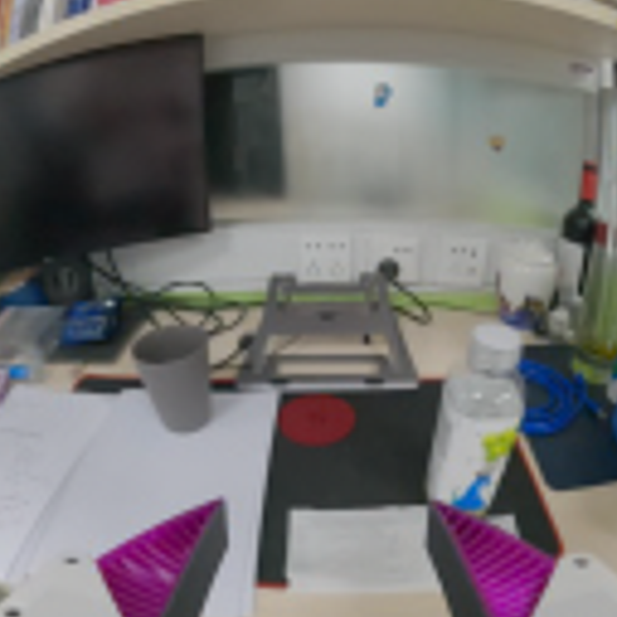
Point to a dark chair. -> dark chair not found
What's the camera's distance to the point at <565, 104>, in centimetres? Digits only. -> 56.3
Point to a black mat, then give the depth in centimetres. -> <352, 449>, 43.1cm
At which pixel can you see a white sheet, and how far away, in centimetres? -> <357, 546>, 32.0cm
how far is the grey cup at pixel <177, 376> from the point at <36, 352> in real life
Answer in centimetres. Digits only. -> 32.6
